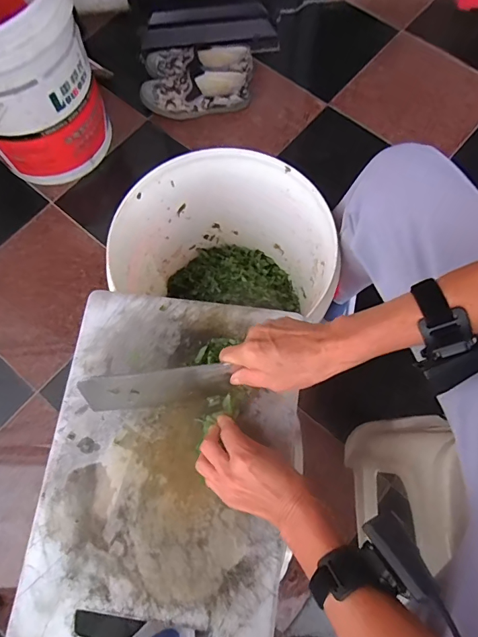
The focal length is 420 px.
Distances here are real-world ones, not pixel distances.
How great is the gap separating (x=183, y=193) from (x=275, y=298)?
25.7cm

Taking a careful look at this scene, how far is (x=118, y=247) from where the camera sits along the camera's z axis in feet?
2.07

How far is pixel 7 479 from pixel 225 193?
662mm

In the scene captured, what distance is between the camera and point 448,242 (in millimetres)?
408

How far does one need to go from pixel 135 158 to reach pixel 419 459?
3.381 ft

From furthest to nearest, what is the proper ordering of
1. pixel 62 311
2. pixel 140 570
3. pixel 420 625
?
pixel 62 311 > pixel 140 570 > pixel 420 625

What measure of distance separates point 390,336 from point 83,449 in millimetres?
364

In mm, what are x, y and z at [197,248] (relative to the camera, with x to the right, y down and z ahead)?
(-82, -135, 839)

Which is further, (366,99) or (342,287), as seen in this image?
(366,99)

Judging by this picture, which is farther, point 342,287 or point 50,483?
point 342,287

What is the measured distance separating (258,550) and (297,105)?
3.216 feet

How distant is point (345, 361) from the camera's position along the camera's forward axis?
1.192 feet

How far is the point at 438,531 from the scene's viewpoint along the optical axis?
469 millimetres

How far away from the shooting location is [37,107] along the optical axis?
31.06 inches

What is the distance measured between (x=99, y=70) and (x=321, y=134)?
54.6 cm

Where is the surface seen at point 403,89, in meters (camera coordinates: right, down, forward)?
(0.396, -0.553, 1.052)

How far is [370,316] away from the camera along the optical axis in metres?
0.36

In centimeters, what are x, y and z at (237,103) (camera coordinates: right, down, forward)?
(-0.3, -50.0, 101.6)

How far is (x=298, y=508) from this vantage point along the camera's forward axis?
0.40 m

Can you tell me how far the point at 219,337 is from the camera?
1.688 ft

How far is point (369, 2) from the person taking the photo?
44.48 inches

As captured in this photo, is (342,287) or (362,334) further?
(342,287)

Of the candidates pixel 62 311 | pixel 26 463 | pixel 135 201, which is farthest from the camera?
pixel 62 311
